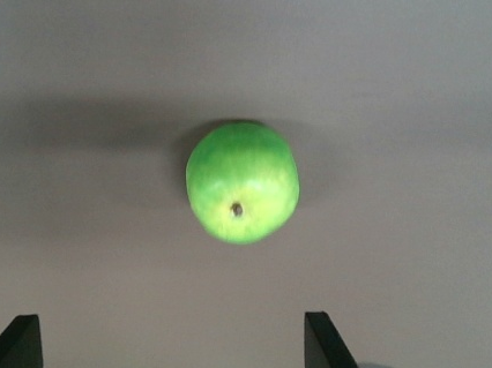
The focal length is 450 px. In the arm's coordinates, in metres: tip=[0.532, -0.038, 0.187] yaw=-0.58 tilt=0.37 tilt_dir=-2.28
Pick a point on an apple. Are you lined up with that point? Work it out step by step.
Apple: at (243, 184)
Spot straight below the gripper: (198, 118)
Error right in the image ≈ 0.032 m
Error up in the image ≈ -0.020 m
Image right, in the arm's axes = (cos(yaw), sin(yaw)) = (cos(-0.58), sin(-0.58)) = (0.836, -0.548)
Image up, in the arm's axes = (-sin(yaw), cos(yaw)) = (0.548, 0.836)
Move = error right · image right + error up · image up = 0.032 · (0.836, -0.548) + (-0.020) · (0.548, 0.836) = (0.016, -0.034) m
Goal = tip + move = (0.532, -0.038) + (0.016, -0.034) = (0.548, -0.072) m
Length of the move = √(0.016² + (-0.034)²) = 0.038 m
Lined up (within 0.02 m)? 0.038 ≥ 0.02, so no
